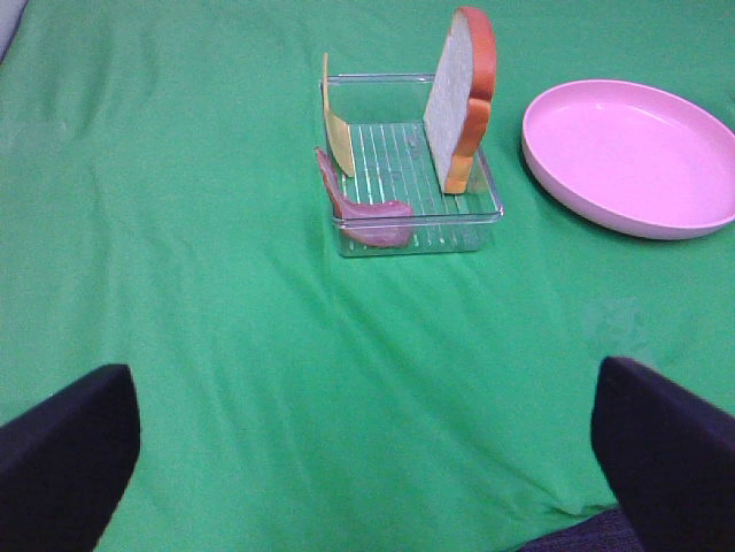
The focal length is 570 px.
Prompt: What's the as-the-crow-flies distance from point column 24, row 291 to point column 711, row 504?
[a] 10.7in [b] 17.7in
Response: b

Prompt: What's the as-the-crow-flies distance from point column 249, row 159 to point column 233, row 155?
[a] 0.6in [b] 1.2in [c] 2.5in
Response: a

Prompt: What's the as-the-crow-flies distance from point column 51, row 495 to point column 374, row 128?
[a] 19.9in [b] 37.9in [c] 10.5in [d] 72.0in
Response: a

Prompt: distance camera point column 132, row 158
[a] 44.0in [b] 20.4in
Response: b

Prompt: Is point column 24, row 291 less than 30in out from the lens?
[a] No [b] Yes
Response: b

